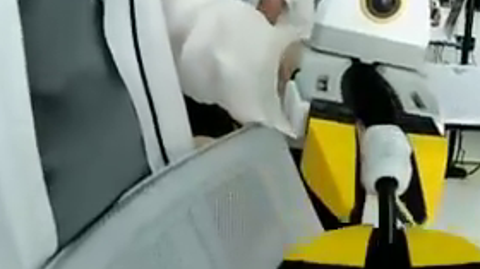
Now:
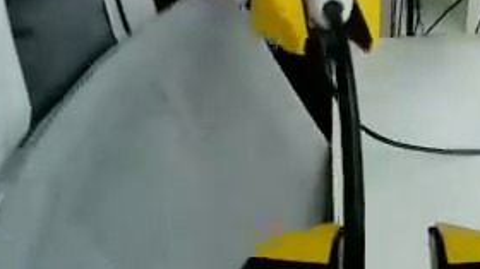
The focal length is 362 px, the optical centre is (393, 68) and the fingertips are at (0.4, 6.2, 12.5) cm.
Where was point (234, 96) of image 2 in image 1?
[267, 240]
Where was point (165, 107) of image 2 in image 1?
[196, 241]
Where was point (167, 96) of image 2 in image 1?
[198, 231]
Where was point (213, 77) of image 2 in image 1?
[249, 219]
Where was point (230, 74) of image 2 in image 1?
[267, 217]
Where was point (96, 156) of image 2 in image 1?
out of view
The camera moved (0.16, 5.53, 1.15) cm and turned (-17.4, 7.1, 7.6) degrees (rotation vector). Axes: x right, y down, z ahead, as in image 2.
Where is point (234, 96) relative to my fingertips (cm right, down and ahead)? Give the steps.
Same point in image 1: (267, 240)
Lens distortion: too large to triangulate
Estimated depth: about 30.7 cm
Right of the camera: about -14.5 cm
Down from the camera: about 2.6 cm
From the fingertips = (right, down, depth) - fingertips = (-14.5, 2.6, 30.7) - (0.4, 6.2, 12.5) = (-14.9, -3.6, 18.2) cm
Between the fingers? no
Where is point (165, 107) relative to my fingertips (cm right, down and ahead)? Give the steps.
Same point in image 1: (196, 241)
Lens distortion: too large to triangulate
Estimated depth: about 22.6 cm
Right of the camera: about -16.7 cm
Down from the camera: about 2.8 cm
From the fingertips = (right, down, depth) - fingertips = (-16.7, 2.8, 22.6) - (0.4, 6.2, 12.5) = (-17.1, -3.4, 10.1) cm
Between the fingers? no
